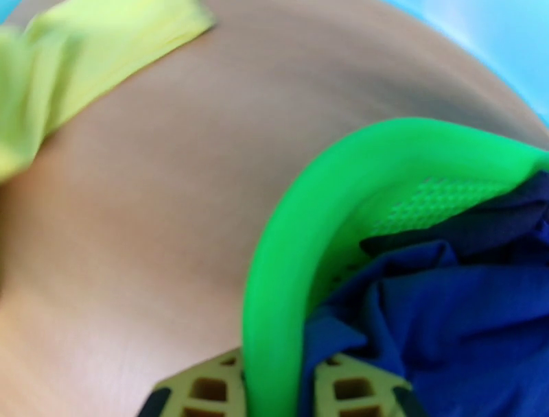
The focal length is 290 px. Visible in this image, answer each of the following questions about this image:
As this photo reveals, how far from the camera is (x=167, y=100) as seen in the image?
0.590ft

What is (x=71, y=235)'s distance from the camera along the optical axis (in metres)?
0.16

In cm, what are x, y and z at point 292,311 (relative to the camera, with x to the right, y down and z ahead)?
(0.2, 2.3, 6.8)

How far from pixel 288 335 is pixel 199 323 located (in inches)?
4.32

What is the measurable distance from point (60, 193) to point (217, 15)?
0.632ft

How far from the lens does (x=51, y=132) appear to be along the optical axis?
165 millimetres

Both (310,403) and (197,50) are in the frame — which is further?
(197,50)

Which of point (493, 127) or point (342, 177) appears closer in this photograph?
point (342, 177)

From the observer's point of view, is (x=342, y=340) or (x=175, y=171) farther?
(x=175, y=171)

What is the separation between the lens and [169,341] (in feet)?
0.50

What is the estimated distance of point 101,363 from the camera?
14.3 cm

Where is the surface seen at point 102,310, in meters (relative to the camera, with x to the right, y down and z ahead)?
(-0.116, 0.061, 0.151)

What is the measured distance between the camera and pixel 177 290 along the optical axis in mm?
160

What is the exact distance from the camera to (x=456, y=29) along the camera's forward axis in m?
0.24

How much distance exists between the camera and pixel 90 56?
17.9 cm

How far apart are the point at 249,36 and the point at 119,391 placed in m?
0.28

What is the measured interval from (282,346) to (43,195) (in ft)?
0.68
